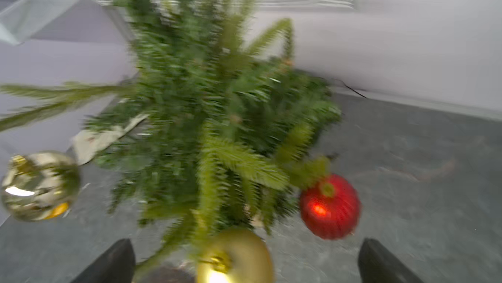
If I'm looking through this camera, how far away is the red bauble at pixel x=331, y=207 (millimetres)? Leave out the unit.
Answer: 212
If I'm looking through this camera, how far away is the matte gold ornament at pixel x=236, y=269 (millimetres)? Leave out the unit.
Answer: 165
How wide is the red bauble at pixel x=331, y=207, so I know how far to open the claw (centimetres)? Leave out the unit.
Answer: 5
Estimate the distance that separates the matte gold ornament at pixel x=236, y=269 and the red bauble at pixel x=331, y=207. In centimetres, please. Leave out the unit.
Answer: 10
